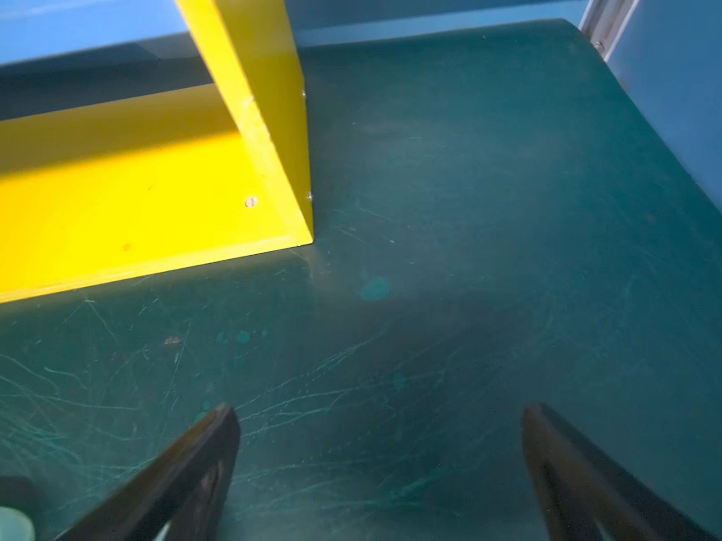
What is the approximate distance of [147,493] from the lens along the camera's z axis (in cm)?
6.6

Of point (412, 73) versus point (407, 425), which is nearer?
point (407, 425)

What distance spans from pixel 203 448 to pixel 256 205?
17.7cm

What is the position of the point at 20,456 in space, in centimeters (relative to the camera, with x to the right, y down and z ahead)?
(-18.1, 9.2, 17.5)

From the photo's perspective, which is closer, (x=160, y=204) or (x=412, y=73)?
(x=160, y=204)

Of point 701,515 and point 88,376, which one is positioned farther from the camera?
point 88,376

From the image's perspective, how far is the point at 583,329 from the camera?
0.585ft

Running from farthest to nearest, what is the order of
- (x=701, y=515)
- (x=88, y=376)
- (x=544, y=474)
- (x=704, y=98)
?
(x=704, y=98) → (x=88, y=376) → (x=701, y=515) → (x=544, y=474)

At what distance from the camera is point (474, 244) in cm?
21.1

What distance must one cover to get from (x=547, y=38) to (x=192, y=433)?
0.455m

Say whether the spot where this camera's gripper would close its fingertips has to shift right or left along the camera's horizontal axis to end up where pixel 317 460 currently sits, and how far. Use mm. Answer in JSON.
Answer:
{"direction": "left", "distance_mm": 27}

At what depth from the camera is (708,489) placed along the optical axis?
0.461 ft

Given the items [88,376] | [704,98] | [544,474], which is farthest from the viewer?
[704,98]

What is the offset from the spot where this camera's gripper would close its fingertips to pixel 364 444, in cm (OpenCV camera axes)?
(-0.3, 3.8, 6.4)

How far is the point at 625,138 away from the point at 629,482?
29.1 cm

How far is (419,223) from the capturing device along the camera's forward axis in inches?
8.76

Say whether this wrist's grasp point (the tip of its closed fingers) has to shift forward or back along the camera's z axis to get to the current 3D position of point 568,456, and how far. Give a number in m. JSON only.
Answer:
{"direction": "back", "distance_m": 0.022}

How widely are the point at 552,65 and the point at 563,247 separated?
0.715 ft

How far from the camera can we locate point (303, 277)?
21.0cm

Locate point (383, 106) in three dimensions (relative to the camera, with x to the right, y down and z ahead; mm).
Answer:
(23, -151, 291)

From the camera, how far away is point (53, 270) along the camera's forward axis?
22.2 centimetres

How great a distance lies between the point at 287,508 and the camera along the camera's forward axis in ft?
0.500

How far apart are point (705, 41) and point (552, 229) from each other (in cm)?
22.4

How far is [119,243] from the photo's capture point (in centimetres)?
22.6

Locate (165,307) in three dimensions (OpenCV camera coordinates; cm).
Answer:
(-12.9, 2.2, 20.9)

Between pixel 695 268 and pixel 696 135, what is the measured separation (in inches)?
5.25

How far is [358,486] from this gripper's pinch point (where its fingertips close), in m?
0.077
